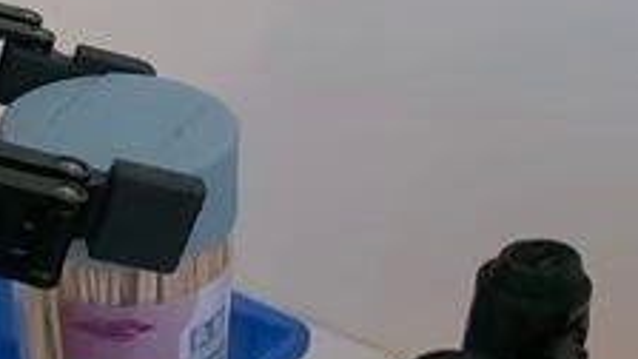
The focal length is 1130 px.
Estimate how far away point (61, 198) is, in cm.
18.9
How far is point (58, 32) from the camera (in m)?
0.672
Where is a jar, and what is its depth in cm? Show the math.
Position in the image: (123, 349)
Edge pixels: (18, 290), (228, 271)
Apparent size = √((228 - 18)² + (290 - 271)²) = 211 px
Real size ≈ 4.4 cm
Distance = focal length × real size / apparent size = 1130 × 4.4 / 211 = 23.6 cm
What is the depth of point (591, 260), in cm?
53.8
